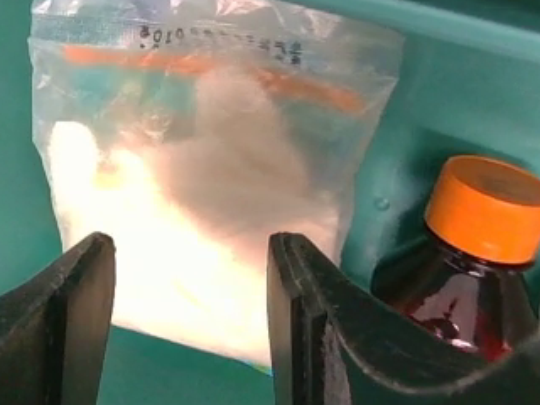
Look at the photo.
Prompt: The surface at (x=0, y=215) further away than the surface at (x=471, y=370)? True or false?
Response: True.

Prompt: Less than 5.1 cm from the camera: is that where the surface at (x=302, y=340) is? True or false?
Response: False.

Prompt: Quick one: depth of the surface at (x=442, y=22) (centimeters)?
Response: About 6.9 cm.

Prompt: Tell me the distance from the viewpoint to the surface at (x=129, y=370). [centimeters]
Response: About 23.3 cm.

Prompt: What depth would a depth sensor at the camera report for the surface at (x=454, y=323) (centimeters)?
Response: About 17.2 cm.

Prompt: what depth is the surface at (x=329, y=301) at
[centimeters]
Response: About 10.0 cm.

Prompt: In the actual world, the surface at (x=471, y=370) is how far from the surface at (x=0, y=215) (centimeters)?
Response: About 15.9 cm.

